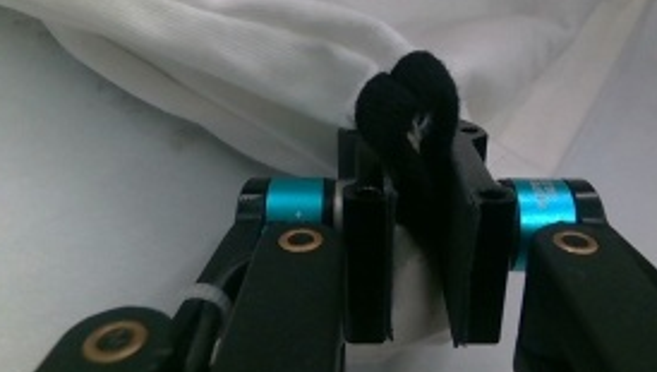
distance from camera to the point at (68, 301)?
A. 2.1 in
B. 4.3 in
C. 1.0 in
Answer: B
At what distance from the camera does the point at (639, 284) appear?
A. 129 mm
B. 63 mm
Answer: B
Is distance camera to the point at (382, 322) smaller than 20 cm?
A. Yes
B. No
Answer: A
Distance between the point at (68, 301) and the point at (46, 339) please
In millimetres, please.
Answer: 8 mm
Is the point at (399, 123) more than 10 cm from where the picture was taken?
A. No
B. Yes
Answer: A
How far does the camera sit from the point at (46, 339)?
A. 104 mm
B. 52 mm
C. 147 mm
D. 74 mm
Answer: A
